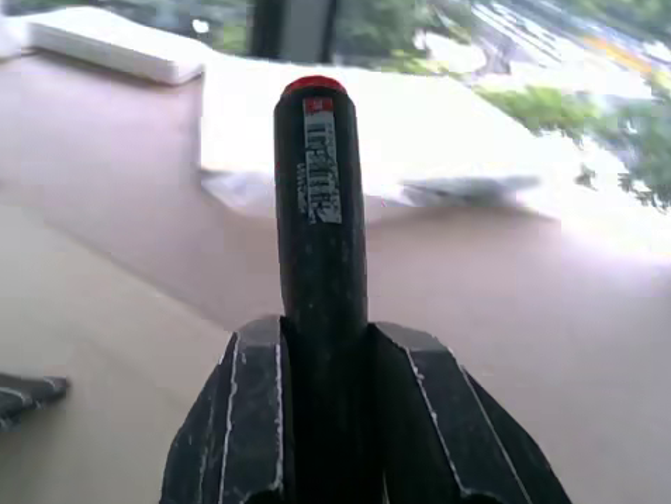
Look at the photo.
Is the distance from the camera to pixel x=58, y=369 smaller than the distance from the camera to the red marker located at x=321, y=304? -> no
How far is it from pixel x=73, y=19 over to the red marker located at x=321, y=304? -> My estimate is 62.1 cm.
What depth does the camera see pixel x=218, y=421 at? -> It's about 6.3 cm away.
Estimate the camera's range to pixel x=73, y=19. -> Around 58.2 cm.
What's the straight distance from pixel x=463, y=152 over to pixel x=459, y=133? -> approx 3.7 cm
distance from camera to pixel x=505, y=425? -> Approximately 6.8 cm.
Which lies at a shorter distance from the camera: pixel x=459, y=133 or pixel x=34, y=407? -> Pixel x=34, y=407 is the nearer one.
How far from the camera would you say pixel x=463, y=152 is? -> I'd estimate 47.9 cm.
